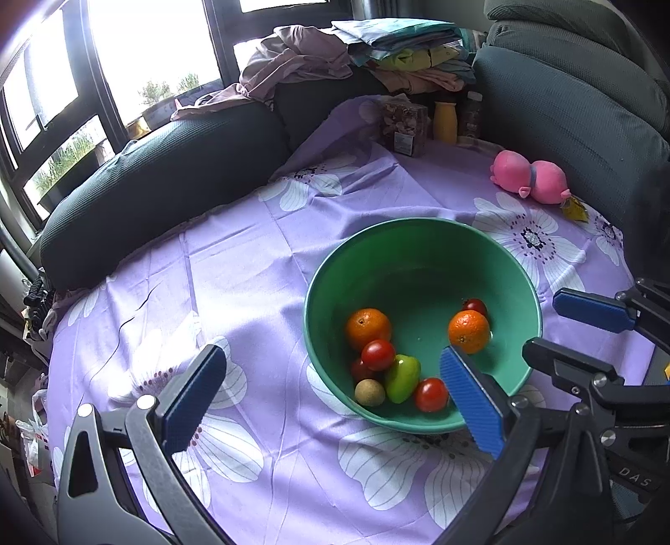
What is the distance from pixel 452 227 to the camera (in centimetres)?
24.9

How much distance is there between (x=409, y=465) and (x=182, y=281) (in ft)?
1.285

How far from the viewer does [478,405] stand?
0.072m

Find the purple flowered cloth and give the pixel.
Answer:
(251, 268)

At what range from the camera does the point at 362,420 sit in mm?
184

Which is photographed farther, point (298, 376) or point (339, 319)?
point (339, 319)

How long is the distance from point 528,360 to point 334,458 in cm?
17.2

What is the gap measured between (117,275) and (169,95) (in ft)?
3.212

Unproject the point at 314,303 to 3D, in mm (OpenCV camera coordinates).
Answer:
(-19, 25, 221)

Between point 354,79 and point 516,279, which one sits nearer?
point 516,279

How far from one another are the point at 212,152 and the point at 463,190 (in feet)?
1.703

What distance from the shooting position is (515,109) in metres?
0.436

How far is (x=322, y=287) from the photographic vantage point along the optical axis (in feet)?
0.772

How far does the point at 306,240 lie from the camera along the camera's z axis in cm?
37.3

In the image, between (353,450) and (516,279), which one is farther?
(516,279)

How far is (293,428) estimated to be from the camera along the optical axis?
21.1 cm

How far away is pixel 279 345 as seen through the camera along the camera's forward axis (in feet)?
0.804

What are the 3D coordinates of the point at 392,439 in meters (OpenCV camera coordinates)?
(0.045, 0.130, 0.169)
